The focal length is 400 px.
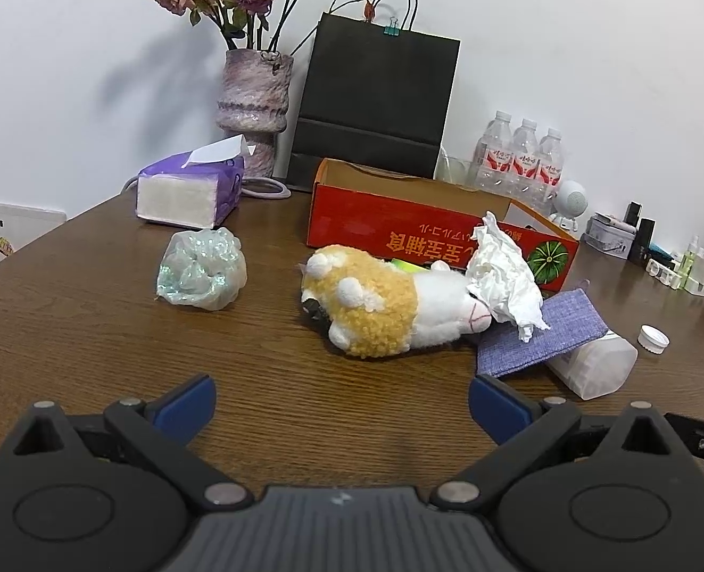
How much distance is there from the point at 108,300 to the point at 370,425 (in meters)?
0.216

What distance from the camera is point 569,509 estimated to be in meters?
0.050

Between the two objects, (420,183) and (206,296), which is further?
(420,183)

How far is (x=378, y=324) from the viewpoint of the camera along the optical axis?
24.3 cm

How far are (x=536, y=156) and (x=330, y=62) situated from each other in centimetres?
46.0

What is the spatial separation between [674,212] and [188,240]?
1.175 metres

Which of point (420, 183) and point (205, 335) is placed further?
point (420, 183)

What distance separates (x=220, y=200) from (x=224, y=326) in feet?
0.690

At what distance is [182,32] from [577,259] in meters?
0.923

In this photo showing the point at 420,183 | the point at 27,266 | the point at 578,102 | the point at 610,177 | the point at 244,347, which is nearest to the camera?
the point at 244,347

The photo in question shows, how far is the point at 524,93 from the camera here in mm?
725

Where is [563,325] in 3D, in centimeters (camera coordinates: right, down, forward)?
(15.4, 2.9, 26.0)

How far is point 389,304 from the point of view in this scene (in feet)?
0.801

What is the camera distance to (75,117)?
28.27 inches

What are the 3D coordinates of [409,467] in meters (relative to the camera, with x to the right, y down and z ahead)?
(0.030, 0.093, 0.188)

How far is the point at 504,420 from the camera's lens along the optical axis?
111mm

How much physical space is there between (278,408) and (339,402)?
36 millimetres

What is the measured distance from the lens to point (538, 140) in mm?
768

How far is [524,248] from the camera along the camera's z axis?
17.32 inches

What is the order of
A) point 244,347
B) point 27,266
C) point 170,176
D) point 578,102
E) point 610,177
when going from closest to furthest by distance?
1. point 244,347
2. point 27,266
3. point 170,176
4. point 578,102
5. point 610,177

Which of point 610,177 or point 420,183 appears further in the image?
point 610,177

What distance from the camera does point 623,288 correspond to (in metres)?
0.564

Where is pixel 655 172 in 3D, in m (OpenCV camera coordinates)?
(0.794, -0.292, 0.782)
